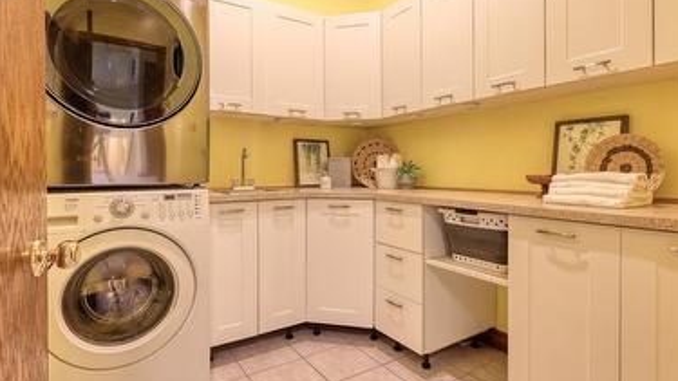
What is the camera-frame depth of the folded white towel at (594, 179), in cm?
129.1
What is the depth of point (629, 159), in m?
1.521
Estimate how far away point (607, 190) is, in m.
1.303
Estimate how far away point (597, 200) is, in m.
1.294
